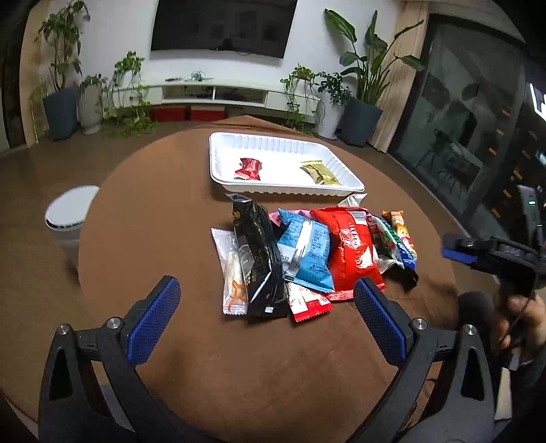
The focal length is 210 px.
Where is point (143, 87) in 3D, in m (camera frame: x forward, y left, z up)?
(1.522, 1.262, 1.308)

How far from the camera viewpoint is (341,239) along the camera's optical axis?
25.9 cm

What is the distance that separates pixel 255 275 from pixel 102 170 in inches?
63.52

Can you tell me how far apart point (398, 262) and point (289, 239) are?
170mm

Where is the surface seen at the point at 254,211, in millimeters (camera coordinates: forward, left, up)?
(245, 17, 7)

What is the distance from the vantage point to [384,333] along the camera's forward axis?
6.8cm

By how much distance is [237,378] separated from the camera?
158 mm

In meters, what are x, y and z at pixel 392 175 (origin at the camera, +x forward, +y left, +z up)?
(2.067, -1.406, 0.475)

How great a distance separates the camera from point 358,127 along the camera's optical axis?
7.301 ft

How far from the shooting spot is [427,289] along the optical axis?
283 millimetres

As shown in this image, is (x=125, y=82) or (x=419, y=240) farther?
(x=125, y=82)

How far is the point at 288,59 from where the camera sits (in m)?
1.851

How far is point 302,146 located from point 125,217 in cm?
44.2

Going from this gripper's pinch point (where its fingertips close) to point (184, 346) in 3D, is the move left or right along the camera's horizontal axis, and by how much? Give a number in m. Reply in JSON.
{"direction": "left", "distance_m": 0.086}

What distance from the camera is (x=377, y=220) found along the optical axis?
278mm

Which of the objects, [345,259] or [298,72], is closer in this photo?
[345,259]

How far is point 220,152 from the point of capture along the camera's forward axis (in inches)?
17.78

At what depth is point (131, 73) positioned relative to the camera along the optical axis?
145.1 centimetres

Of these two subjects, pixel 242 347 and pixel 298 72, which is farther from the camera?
pixel 298 72

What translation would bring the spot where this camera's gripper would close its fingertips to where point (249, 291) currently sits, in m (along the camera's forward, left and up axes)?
(0.066, 0.019, -0.038)

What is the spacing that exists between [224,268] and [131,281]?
0.397 ft

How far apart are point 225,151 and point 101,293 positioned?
0.387 metres

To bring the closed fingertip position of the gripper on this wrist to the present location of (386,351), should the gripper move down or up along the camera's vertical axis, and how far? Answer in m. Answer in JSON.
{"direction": "down", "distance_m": 0.021}

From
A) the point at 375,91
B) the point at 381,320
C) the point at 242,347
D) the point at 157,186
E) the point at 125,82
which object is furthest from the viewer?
the point at 375,91

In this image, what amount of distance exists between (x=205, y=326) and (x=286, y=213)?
16.9cm

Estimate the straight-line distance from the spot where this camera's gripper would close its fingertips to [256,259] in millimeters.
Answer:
91

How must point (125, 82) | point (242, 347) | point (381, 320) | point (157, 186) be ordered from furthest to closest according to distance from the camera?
point (125, 82) > point (157, 186) > point (242, 347) > point (381, 320)
